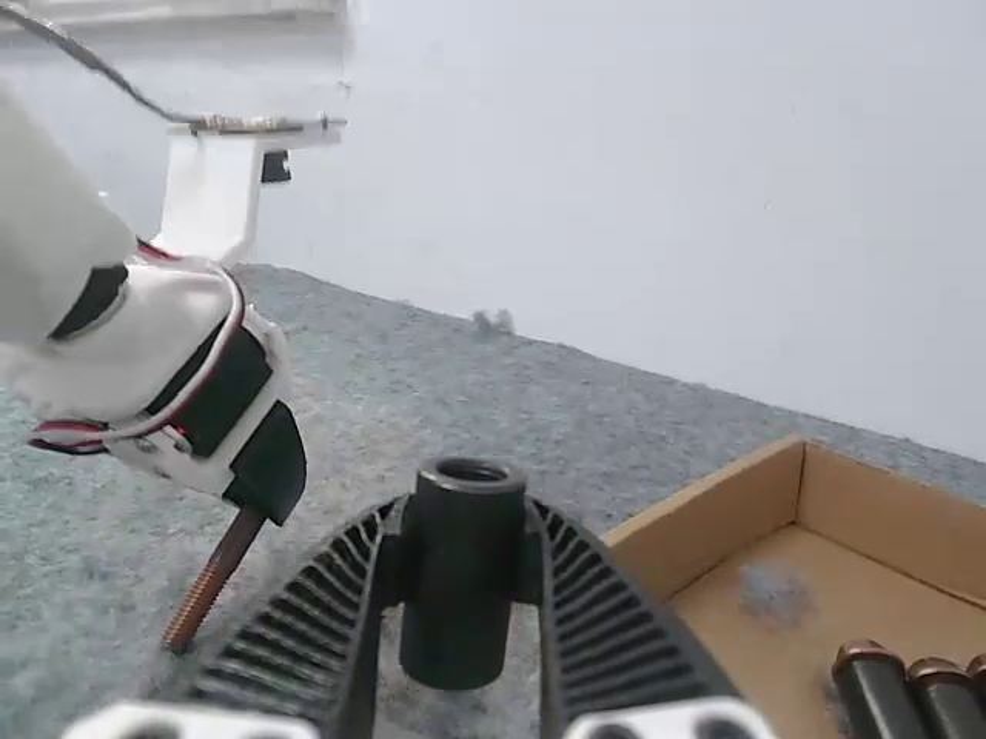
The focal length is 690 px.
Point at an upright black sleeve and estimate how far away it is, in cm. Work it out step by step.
Location: (459, 573)
Endpoints: (459, 689), (465, 458)
Apparent size = sqrt((465 - 459)^2 + (689 - 458)^2) = 231 px
True size: about 3.9 cm
Distance = focal length * true size / apparent size = 690 * 3.9 / 231 = 11.6 cm
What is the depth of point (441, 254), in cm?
57.1
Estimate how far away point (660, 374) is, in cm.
47.2
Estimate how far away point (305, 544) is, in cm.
27.8
